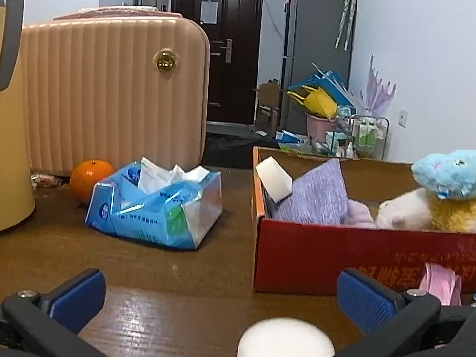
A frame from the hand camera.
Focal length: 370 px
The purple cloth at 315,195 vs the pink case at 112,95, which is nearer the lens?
The purple cloth

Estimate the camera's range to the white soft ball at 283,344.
About 20.3 centimeters

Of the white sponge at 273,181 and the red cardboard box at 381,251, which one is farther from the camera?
The white sponge

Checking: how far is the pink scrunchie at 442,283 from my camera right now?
About 20.6 centimeters

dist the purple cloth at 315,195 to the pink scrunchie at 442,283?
About 16.4 centimeters

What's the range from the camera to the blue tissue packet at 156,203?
About 36.8 centimeters

